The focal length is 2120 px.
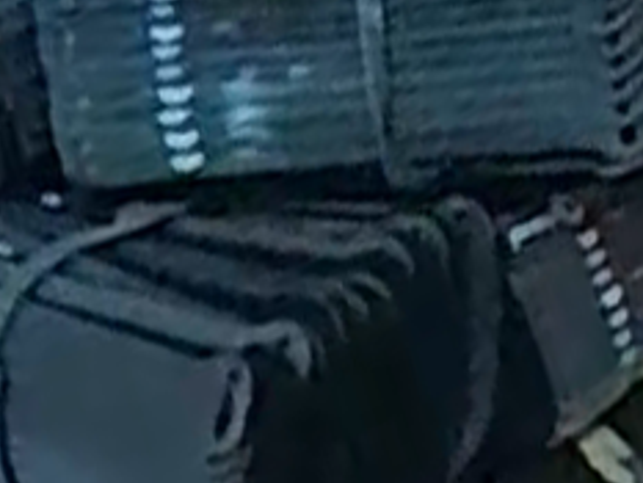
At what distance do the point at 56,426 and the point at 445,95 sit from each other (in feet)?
0.521

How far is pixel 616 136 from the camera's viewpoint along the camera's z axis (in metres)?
0.636

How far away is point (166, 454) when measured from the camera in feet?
1.980

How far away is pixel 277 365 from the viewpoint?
591 millimetres

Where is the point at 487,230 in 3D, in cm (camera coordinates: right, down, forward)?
(5.1, -0.3, 65.4)

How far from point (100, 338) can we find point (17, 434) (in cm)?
4.2

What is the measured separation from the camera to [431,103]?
675 mm

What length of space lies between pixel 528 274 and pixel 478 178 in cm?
3.6

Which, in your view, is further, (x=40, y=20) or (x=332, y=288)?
(x=40, y=20)

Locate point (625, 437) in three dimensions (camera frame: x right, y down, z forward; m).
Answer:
(0.103, 0.067, 0.713)

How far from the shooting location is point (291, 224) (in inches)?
26.29

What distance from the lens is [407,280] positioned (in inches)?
24.99

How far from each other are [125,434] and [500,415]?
0.119 metres

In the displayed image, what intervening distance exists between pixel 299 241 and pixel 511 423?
88 mm

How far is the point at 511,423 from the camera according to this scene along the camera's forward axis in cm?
66.2

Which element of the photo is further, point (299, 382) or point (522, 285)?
point (522, 285)

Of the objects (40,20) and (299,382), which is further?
(40,20)

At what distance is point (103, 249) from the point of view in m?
0.666

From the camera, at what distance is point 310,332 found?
60.1 cm

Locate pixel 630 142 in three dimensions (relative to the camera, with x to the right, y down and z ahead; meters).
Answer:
(0.094, -0.031, 0.643)

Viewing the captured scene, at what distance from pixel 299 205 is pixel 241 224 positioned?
0.065 feet
